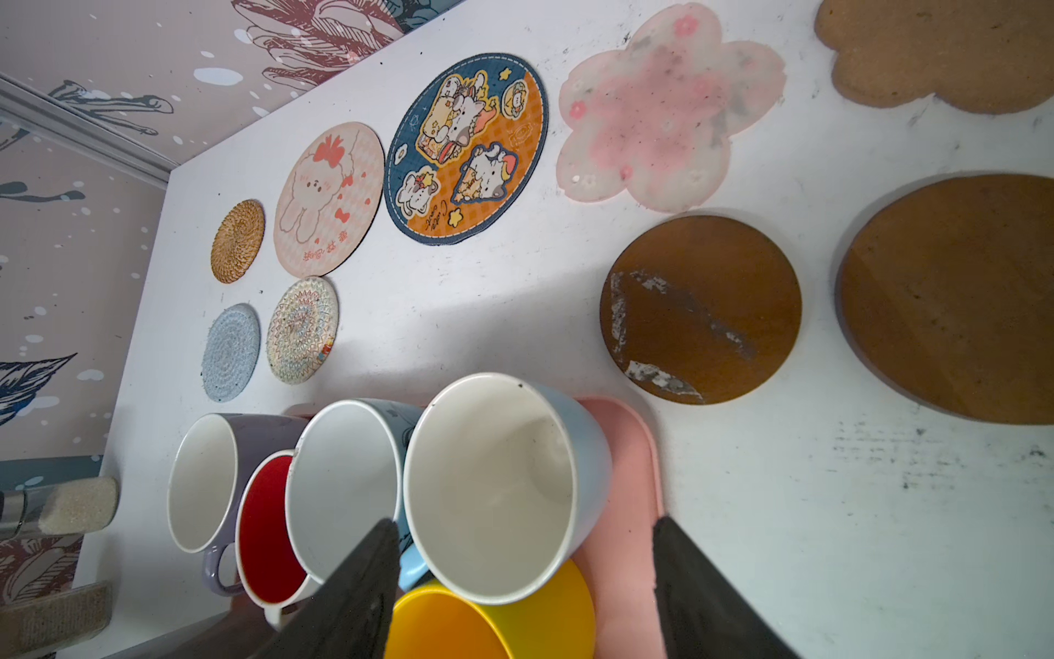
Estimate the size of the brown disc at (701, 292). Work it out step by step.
True size ≈ 10.9 cm
Edge pixels: (695, 405), (706, 215)
Size in the image = √((706 - 695)² + (405 - 215)²) = 190 px
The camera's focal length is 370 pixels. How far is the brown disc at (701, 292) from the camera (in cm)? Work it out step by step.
Distance from the camera = focal length · true size / size in the image = 370 · 10.9 / 190 = 21.2 cm
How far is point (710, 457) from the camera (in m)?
0.212
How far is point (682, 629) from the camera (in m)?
0.079
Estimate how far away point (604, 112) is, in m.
0.286
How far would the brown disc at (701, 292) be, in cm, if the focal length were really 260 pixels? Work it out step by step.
Distance from the camera = focal length · true size / size in the image = 260 · 10.9 / 190 = 14.9 cm
